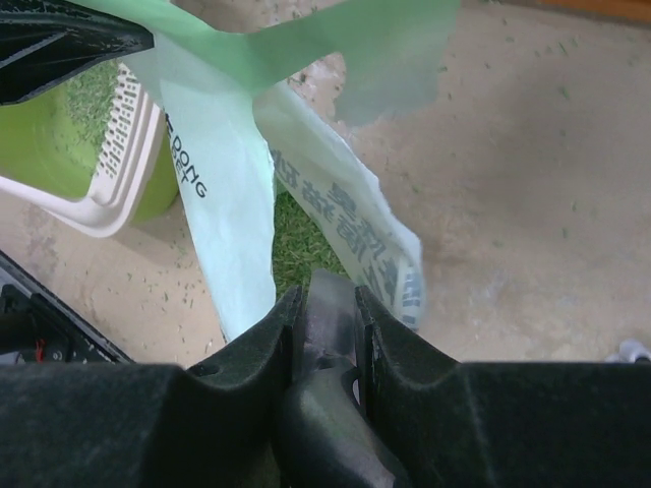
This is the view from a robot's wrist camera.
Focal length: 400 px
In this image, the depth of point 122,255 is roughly 55 cm.
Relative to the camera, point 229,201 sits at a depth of 18 cm.
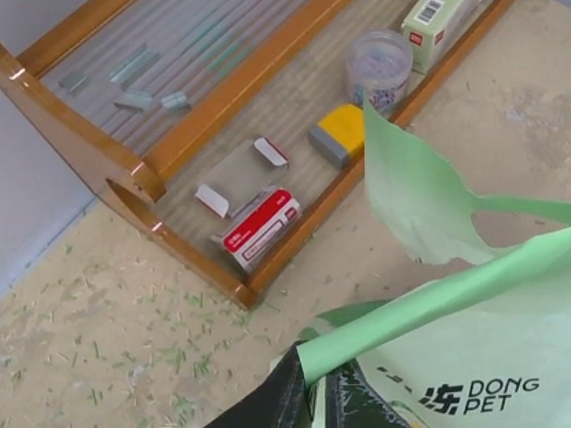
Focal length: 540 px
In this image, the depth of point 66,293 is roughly 48 cm.
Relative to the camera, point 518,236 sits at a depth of 45 cm.
